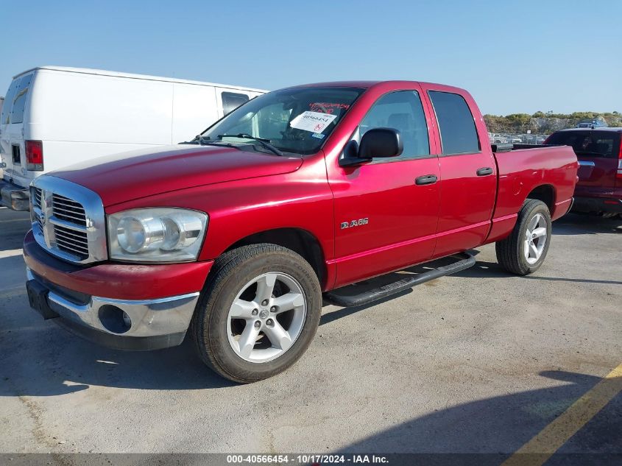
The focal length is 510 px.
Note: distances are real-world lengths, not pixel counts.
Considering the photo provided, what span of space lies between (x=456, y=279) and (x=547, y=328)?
137 centimetres

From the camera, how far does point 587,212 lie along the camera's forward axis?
8469mm

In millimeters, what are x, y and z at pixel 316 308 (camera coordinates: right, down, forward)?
(33, 487, 3281)

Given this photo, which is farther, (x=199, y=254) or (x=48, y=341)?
(x=48, y=341)

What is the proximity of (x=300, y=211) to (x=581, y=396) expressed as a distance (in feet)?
6.65

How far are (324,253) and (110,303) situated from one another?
138 centimetres

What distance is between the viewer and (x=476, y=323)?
13.6 feet

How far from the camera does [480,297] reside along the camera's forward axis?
479cm

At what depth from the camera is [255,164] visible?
311cm

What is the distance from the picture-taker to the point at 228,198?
285cm

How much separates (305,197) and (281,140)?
2.26 ft

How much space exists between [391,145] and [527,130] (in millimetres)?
37183

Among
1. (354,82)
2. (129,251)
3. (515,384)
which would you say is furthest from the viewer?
(354,82)

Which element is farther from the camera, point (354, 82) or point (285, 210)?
point (354, 82)

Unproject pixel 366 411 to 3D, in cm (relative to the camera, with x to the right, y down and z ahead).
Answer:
(31, 101, 286)

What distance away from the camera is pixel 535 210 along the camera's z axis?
526 cm

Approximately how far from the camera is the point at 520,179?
4.95m

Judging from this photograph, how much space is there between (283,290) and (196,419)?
942mm

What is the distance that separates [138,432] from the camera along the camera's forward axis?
104 inches

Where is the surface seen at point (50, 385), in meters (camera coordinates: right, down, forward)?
(-1.59, 0.93, 3.09)

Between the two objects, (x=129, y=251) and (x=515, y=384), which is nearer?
(x=129, y=251)

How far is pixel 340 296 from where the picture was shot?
358cm

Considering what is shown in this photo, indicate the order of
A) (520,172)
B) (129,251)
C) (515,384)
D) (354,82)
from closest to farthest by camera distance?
1. (129,251)
2. (515,384)
3. (354,82)
4. (520,172)
